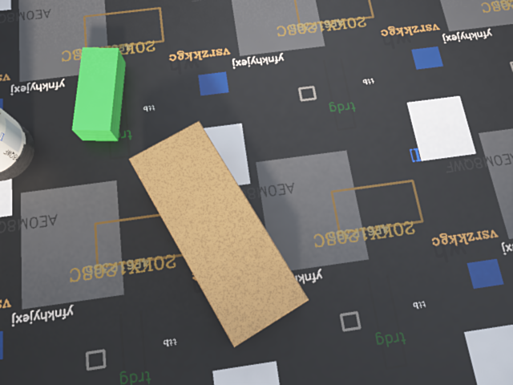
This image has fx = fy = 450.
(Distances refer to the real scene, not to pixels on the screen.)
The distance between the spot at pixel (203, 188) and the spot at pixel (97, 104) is 0.117 metres.
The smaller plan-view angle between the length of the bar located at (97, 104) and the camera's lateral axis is 89°.
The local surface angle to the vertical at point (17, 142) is 0°.
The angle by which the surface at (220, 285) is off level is 0°.
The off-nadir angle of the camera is 15°.
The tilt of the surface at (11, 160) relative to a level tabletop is 90°.
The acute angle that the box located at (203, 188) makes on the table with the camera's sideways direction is 59°.
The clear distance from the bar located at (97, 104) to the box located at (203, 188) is 0.039 metres.
